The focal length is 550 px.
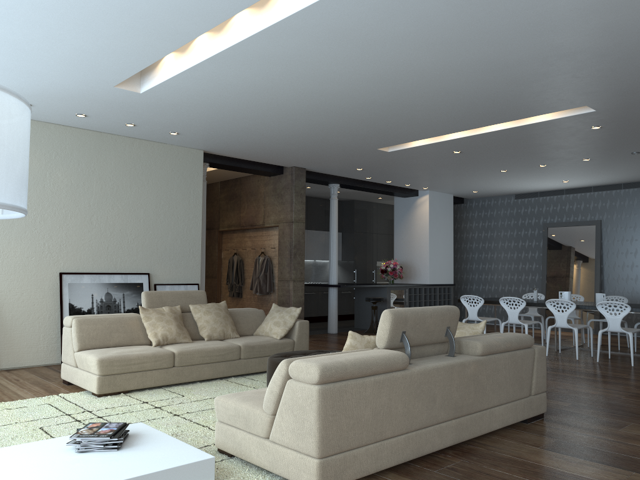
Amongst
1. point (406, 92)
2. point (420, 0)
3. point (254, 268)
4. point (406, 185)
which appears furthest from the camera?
point (406, 185)

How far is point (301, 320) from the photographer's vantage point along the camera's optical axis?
6.69 metres

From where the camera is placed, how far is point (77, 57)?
476 centimetres

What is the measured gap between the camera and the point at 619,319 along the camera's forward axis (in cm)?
733

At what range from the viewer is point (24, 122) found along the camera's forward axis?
1778 millimetres

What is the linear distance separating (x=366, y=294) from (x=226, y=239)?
10.2 feet

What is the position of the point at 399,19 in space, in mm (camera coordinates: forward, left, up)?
(3986, -573, 1585)

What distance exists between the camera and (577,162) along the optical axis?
29.6ft

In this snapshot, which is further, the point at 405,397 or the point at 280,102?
the point at 280,102

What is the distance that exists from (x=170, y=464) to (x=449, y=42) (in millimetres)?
3581

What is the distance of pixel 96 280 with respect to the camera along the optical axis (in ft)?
23.6

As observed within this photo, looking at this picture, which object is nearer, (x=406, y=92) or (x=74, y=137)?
(x=406, y=92)

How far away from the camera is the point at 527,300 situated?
9285 mm

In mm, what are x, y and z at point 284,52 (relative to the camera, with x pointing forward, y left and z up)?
(4614, 299, 1558)

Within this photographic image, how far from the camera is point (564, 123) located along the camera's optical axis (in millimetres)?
6677

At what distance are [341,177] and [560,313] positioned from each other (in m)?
4.74

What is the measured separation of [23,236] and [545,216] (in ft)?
33.1

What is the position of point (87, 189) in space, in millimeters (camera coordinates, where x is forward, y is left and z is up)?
(7177, 3015, 652)

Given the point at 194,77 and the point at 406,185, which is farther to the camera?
the point at 406,185

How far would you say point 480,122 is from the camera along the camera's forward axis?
21.9 feet

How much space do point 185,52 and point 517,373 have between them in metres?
3.94

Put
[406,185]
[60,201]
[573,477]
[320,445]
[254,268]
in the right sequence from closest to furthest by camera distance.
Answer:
[320,445] → [573,477] → [60,201] → [254,268] → [406,185]

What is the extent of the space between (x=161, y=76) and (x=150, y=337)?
2.63 meters
